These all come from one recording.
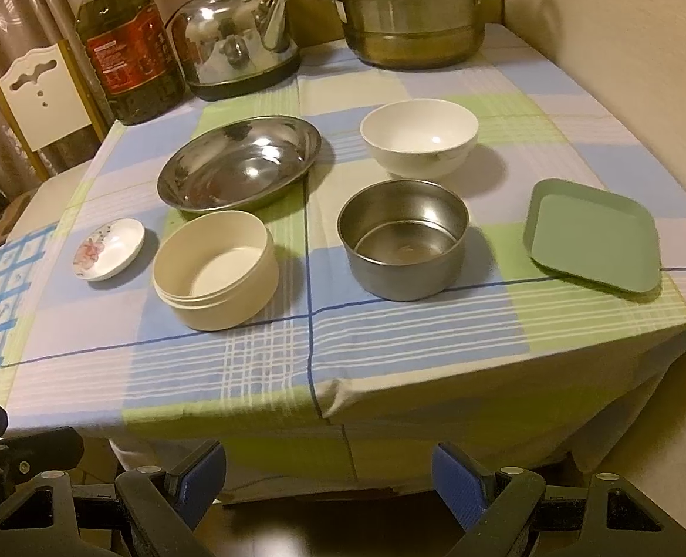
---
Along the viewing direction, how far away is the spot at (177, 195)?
52.0 cm.
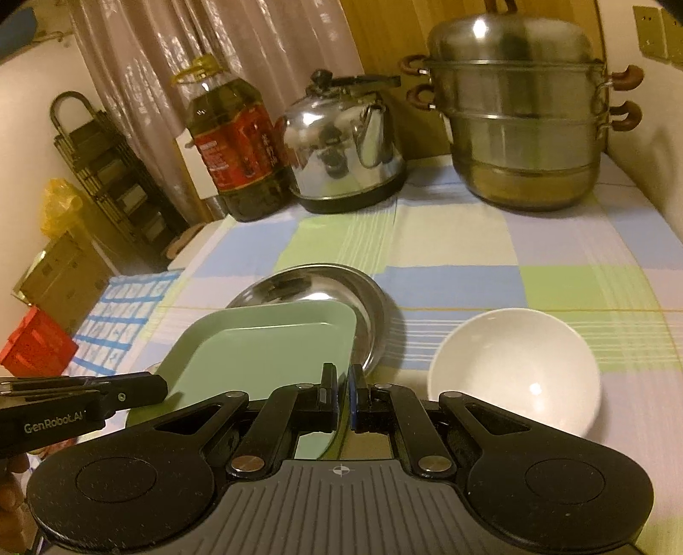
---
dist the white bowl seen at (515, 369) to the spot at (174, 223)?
246.6 cm.
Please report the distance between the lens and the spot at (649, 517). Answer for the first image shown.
6.0 cm.
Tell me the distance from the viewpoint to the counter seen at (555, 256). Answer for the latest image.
32.4 cm.
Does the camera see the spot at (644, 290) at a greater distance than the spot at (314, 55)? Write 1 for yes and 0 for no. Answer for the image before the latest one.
0
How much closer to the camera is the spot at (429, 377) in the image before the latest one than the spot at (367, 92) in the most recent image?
12.0 cm.
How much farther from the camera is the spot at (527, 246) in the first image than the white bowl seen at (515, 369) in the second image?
17.0 cm.
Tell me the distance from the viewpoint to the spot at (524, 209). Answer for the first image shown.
42.9 cm.
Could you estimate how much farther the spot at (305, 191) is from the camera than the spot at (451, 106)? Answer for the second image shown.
18.3 cm.
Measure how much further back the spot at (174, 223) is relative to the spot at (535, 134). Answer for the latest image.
185.5 cm.
